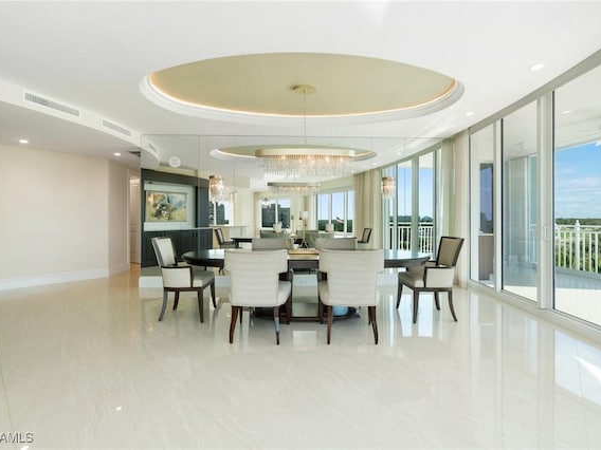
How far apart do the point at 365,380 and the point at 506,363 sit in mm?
1207

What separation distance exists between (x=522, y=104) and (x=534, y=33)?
206 cm

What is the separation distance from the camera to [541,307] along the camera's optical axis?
4244mm

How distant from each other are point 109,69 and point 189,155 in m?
3.14

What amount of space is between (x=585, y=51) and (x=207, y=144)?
524 cm

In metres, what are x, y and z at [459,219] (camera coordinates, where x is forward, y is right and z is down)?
(6.10, 2.74, -0.10)

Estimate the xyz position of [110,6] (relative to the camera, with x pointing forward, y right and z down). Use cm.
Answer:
(236, -127, -146)

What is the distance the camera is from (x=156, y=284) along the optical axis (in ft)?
20.2

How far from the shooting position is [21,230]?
634 cm

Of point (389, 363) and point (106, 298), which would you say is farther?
point (106, 298)

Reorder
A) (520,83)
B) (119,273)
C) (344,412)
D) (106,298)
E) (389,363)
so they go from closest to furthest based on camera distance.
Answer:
(344,412), (389,363), (520,83), (106,298), (119,273)

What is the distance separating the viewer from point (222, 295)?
555 centimetres

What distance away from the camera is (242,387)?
247 cm

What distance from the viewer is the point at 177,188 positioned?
671 cm

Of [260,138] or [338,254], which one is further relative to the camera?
[260,138]

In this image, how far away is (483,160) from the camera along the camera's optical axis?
19.4ft

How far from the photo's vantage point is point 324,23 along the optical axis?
8.46 ft

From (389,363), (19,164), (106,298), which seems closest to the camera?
(389,363)

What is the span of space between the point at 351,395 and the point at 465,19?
9.08ft

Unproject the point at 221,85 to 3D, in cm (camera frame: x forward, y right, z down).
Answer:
(421, -94, -167)

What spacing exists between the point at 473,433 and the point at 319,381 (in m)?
1.02

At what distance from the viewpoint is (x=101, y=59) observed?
3.17 meters

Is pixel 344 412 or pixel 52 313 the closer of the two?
pixel 344 412
